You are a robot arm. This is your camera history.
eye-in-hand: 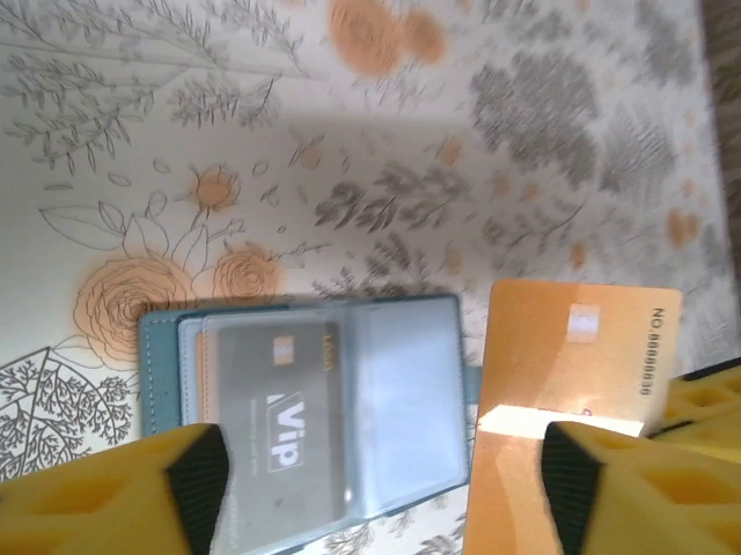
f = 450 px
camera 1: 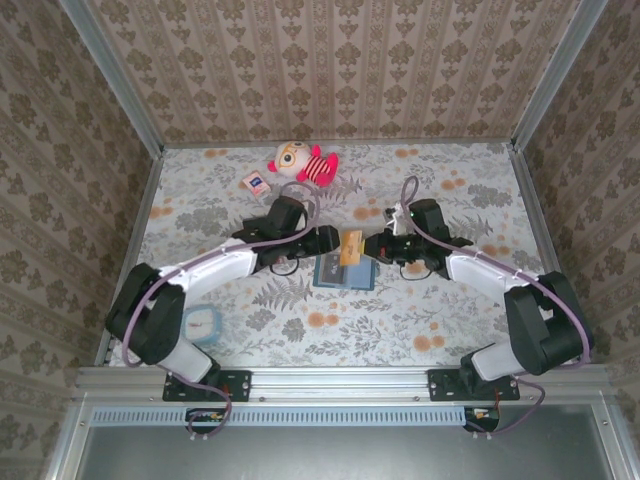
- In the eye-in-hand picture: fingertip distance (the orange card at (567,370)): 5.6 cm
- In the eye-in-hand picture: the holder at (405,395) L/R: Right
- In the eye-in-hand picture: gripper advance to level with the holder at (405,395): 10.2 cm
